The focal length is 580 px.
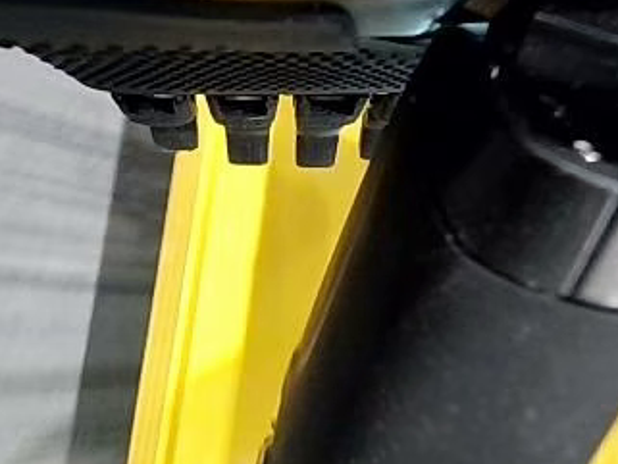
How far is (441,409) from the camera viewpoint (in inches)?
2.61

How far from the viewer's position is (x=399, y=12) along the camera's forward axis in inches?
2.38

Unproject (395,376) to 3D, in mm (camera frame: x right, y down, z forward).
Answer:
(9, 16, 66)

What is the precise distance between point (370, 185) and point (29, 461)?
732mm

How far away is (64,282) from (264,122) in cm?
58.8

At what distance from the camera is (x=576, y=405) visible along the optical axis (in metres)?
0.065

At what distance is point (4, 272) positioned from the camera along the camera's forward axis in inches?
24.40

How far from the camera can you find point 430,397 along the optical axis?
6.6 cm

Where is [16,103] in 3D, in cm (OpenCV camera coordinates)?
(-31.2, -13.7, 60.5)

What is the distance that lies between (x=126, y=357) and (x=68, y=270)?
14.7 cm

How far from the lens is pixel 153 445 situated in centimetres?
57.9

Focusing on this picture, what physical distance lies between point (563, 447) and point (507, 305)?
0.019 metres

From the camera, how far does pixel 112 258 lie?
718mm

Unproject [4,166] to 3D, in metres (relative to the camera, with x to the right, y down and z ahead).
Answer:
(-0.322, -0.069, 0.605)

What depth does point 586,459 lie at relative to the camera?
0.223ft

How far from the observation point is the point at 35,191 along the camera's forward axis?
633mm

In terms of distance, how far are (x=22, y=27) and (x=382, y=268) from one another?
4.9cm

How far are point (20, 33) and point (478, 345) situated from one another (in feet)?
0.203
